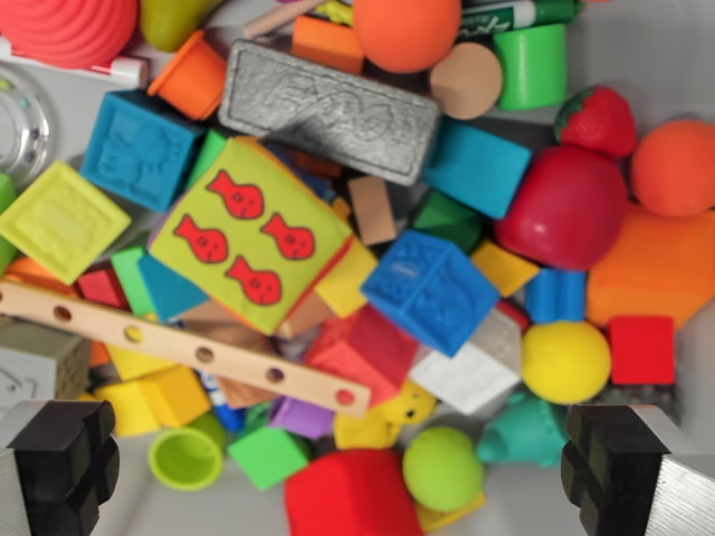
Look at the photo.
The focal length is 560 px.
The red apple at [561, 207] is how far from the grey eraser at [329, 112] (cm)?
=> 14.9
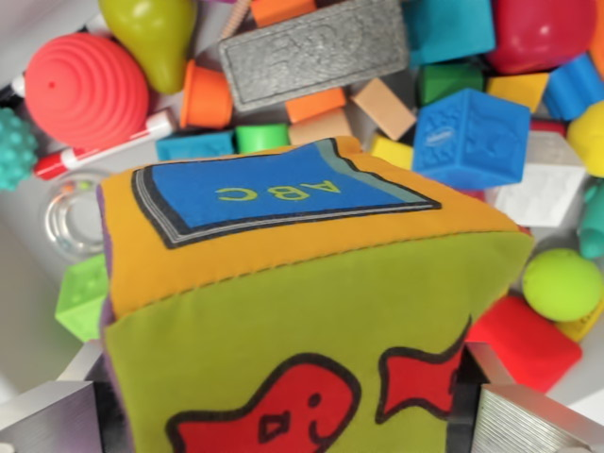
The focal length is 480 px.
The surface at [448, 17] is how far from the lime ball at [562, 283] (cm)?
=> 22.5
